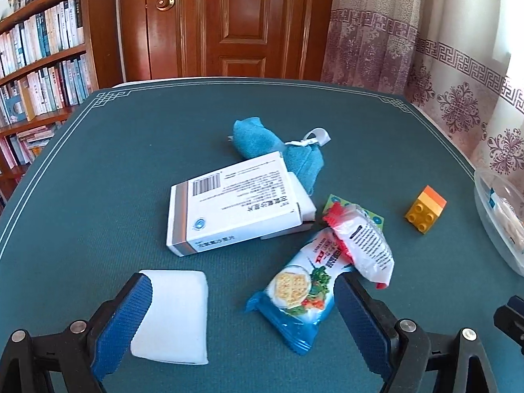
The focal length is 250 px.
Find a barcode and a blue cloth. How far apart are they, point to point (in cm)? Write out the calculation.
Barcode: pixel (202, 186), depth ≈ 20.3 cm
Blue cloth: pixel (252, 139), depth ≈ 24.8 cm
Gap across the image ≈ 6.9 cm
Depth gap = 24.8 - 20.3 = 4.5 cm
Distance = √(gap across the image² + depth gap²) = √(6.9² + 4.5²) = 8.2 cm
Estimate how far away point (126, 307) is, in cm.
8.3
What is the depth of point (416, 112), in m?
0.46
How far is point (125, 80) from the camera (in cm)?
87.8
